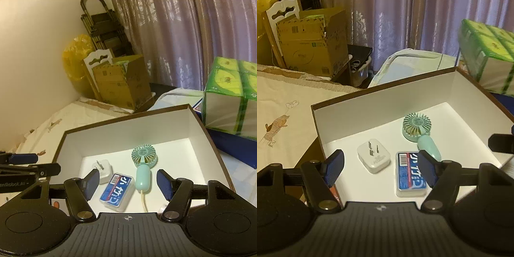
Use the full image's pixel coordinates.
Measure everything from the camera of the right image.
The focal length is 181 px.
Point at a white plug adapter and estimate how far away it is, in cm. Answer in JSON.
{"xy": [373, 159], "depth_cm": 33.2}
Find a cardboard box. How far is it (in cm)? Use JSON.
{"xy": [313, 48], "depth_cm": 99.6}
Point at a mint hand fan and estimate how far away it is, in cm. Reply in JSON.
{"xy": [417, 125], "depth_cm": 38.1}
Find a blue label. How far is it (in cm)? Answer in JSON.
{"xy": [410, 175], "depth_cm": 30.2}
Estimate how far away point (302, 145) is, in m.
0.697
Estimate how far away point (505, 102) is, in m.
0.393
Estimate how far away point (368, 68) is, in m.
1.690
